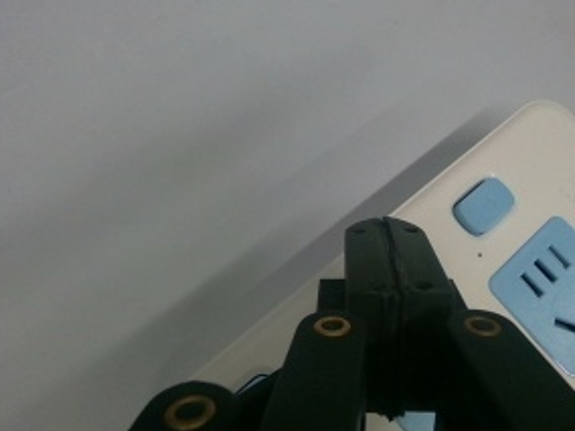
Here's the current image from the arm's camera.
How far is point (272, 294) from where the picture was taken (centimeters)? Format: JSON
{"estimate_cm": 14.3}
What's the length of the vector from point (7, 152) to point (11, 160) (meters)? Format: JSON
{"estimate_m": 0.003}
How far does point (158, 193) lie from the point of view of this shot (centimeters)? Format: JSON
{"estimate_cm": 15.4}
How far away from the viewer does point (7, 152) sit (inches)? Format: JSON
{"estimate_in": 6.2}
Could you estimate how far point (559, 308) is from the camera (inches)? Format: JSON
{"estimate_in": 4.4}
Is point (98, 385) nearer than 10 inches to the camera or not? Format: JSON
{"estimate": true}
